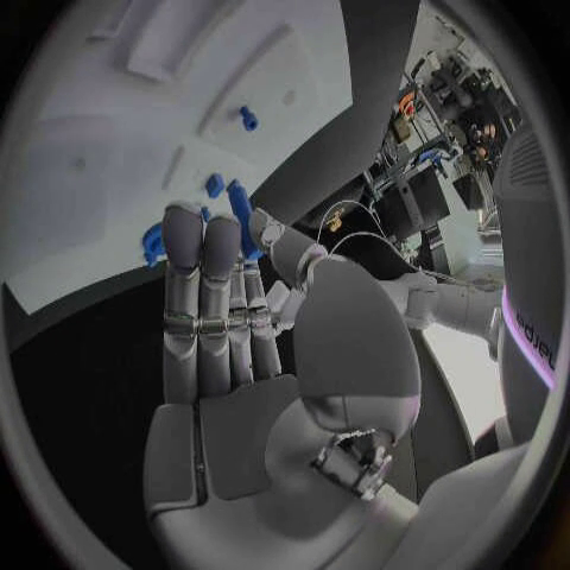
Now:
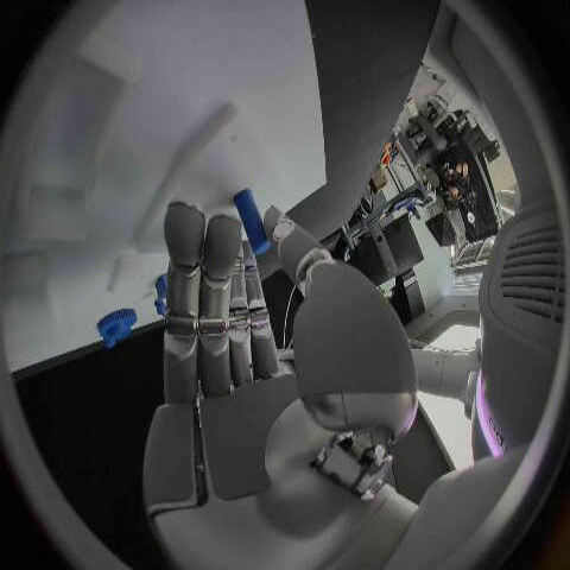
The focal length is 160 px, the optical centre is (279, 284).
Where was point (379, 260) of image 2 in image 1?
[405, 212]
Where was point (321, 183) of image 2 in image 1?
[348, 106]
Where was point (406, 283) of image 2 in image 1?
[432, 246]
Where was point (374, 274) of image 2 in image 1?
[399, 229]
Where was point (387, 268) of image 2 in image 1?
[413, 221]
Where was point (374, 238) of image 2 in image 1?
[400, 189]
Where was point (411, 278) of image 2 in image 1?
[437, 241]
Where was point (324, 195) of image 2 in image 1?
[351, 122]
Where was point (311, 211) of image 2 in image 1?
[339, 139]
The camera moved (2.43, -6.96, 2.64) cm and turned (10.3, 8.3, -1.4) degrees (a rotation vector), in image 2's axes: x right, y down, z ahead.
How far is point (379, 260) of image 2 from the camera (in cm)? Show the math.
Match in image 1: (405, 212)
Lens distortion: too large to triangulate
Depth by eye ≈ 102.7 cm
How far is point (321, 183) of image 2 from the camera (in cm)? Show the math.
Match in image 1: (348, 106)
Lens distortion: too large to triangulate
Depth by eye ≈ 19.1 cm
